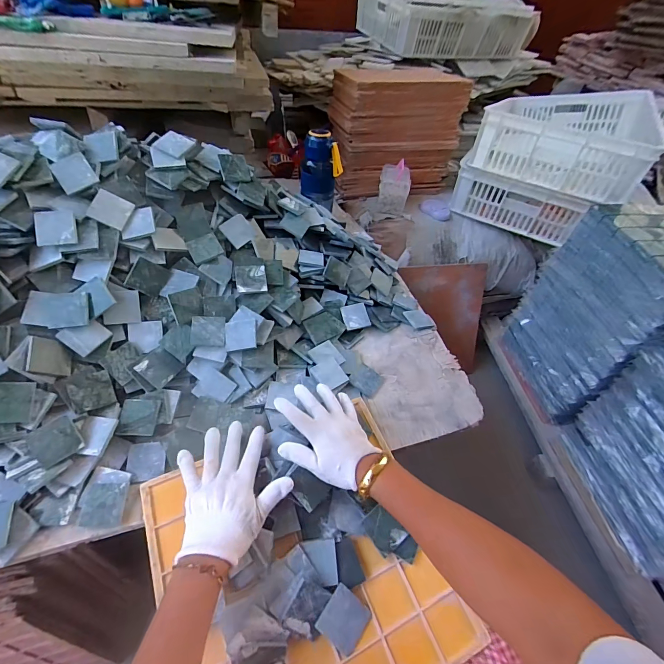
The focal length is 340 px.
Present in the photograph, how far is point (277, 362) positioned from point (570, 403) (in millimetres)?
918

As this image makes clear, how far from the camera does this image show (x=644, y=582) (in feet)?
2.55

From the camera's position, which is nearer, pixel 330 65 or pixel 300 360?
pixel 300 360

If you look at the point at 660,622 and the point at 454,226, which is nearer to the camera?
the point at 660,622

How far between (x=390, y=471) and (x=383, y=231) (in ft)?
2.63

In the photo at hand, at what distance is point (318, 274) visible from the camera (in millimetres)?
668

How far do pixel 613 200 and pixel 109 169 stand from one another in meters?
1.13

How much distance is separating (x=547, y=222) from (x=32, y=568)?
1.43 m

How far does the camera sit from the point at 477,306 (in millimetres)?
1184

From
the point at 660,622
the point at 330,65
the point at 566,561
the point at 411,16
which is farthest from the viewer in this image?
the point at 330,65

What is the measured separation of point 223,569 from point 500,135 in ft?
3.56

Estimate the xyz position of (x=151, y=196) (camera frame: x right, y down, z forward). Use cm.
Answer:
(-30.0, -22.5, 57.2)

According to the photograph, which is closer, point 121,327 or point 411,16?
point 121,327

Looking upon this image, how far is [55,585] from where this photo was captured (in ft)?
1.82

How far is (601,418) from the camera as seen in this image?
91.8cm

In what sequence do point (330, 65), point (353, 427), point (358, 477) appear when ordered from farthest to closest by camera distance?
point (330, 65) → point (353, 427) → point (358, 477)

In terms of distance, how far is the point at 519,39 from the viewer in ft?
4.32

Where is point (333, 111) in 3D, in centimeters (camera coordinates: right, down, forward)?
(0.4, -70.3, 109.8)

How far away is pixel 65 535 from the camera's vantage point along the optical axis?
43.4 centimetres

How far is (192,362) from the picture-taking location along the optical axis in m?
0.55

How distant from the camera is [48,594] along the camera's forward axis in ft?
1.79

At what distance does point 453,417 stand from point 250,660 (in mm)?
401

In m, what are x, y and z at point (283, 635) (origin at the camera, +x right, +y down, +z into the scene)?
(-0.052, 0.324, 0.367)
